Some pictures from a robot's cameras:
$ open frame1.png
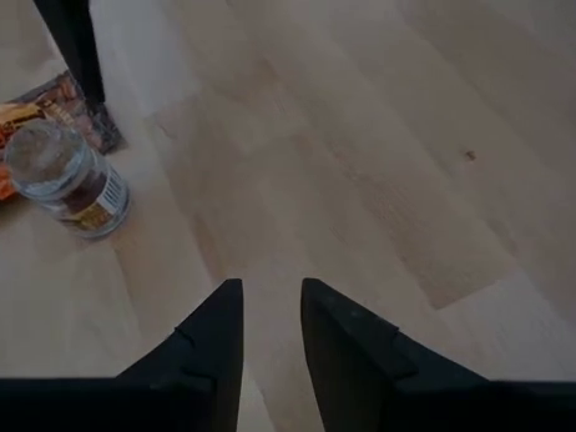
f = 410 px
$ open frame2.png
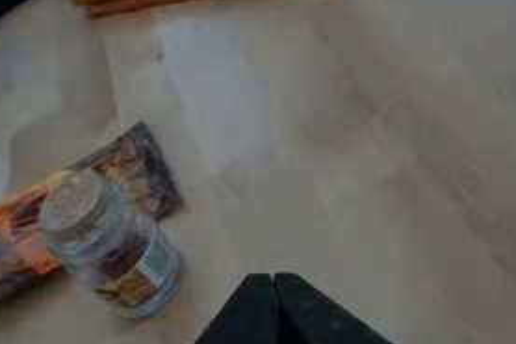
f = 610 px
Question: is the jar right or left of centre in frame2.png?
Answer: left

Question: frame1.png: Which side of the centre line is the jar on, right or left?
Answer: left

